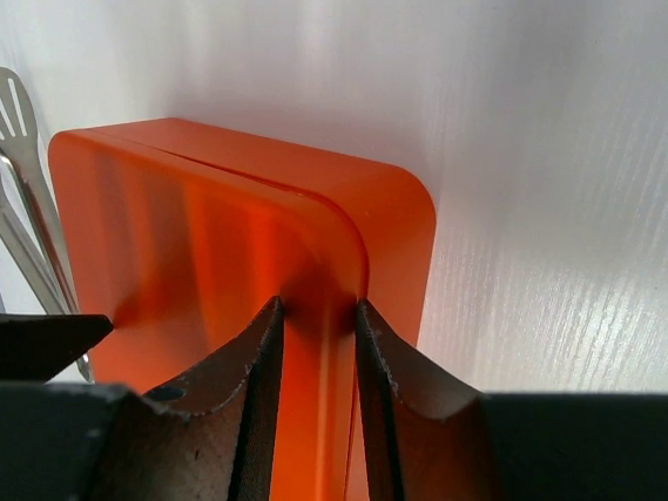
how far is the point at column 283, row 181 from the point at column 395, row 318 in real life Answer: 0.066 meters
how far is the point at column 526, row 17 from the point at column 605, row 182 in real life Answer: 0.056 meters
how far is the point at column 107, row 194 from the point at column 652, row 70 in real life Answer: 0.203 meters
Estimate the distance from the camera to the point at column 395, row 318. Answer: 0.174 meters
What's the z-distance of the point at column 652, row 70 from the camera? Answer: 0.127 meters
